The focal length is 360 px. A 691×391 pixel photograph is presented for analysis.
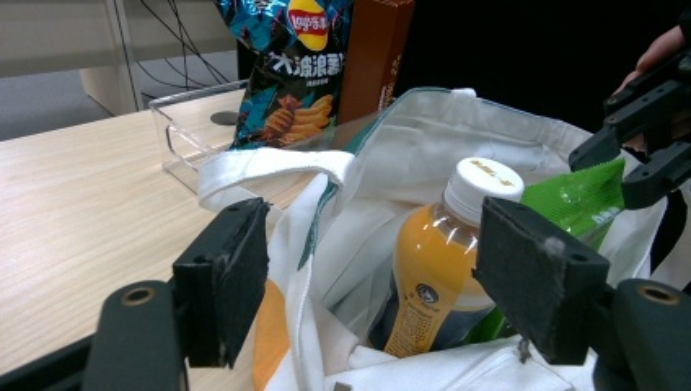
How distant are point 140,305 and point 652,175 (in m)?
0.24

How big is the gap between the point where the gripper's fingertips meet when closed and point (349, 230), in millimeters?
227

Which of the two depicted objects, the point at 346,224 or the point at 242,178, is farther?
the point at 346,224

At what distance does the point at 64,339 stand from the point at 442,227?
0.26 m

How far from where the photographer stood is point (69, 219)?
0.32 m

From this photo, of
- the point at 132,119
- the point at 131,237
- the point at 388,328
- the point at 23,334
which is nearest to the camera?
the point at 388,328

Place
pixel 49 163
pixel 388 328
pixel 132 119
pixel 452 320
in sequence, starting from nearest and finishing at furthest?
pixel 452 320 → pixel 388 328 → pixel 49 163 → pixel 132 119

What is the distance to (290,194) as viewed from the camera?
1.296 feet

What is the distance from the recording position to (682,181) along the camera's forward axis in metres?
0.19

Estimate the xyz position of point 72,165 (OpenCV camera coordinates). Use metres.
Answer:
(-0.297, -0.033, 0.382)

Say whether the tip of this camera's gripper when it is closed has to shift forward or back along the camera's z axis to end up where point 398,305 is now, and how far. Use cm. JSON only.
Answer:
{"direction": "forward", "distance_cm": 8.0}

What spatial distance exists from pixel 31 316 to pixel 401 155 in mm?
303

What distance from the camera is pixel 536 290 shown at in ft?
0.25

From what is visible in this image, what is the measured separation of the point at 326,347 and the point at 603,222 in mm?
178

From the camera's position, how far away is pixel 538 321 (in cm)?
7.4

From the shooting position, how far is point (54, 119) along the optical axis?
1.65 meters

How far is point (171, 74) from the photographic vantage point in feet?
6.81

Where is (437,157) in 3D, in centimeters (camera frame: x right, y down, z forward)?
(8.5, -3.6, 32.9)

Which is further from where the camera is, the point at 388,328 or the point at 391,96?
the point at 391,96

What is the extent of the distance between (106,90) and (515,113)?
1936mm

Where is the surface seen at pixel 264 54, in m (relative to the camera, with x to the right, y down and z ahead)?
(-0.084, -0.148, 0.369)

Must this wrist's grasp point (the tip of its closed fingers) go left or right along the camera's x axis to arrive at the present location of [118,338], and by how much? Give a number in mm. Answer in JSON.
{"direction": "left", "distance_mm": 44}

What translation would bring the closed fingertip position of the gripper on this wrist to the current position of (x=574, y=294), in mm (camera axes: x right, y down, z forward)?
(34, 11, -46)

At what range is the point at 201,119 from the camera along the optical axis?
1.659ft

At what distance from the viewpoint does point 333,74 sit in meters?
0.41

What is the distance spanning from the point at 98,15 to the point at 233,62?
2.248 feet

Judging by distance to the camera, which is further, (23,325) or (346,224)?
(346,224)
